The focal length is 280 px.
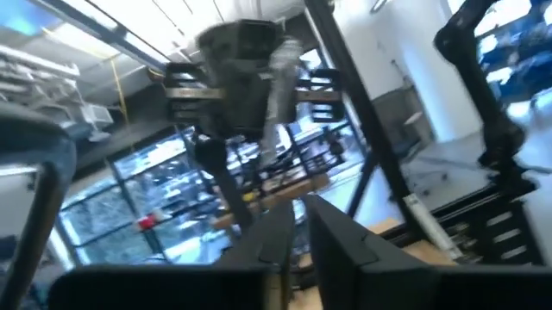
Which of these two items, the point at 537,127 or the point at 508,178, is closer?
the point at 508,178

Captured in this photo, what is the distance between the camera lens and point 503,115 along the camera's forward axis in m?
0.591

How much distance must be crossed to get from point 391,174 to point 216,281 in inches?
25.78

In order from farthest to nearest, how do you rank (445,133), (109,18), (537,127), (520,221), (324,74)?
(445,133)
(537,127)
(109,18)
(520,221)
(324,74)

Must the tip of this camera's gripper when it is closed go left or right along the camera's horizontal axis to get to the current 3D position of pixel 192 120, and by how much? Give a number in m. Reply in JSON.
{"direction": "left", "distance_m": 0.093}

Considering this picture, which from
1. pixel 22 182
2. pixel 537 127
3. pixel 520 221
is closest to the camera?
pixel 520 221

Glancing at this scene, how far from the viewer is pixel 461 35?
0.544 meters

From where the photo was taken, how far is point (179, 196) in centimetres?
454.1

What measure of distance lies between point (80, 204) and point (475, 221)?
5.587 metres

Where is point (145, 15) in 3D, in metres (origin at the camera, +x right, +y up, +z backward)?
(-1.467, 1.575, -3.067)

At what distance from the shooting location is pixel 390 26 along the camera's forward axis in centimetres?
404.6

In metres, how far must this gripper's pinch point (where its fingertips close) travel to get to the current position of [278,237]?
0.041

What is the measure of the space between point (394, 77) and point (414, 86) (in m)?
0.324

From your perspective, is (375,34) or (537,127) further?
(375,34)

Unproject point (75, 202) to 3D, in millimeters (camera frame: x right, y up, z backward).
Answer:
(-3432, -764, -4692)

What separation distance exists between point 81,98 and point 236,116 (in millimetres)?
5121

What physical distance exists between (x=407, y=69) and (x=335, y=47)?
402.8cm

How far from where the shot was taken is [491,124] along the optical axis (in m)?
0.594

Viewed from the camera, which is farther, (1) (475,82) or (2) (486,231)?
(2) (486,231)

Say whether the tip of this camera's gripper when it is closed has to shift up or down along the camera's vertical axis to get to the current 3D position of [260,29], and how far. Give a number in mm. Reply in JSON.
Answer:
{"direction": "up", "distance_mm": 153}

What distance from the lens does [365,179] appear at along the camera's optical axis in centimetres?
64.2

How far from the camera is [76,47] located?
345.1cm

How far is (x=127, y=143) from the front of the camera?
4654 mm

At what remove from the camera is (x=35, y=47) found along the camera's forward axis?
125.00 inches

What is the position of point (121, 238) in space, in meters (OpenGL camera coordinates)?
(-2.620, -1.345, -4.640)

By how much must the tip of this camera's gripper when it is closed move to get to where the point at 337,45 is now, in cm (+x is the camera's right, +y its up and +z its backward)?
(12.1, 26.6, -49.9)

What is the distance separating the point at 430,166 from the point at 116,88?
4890 mm
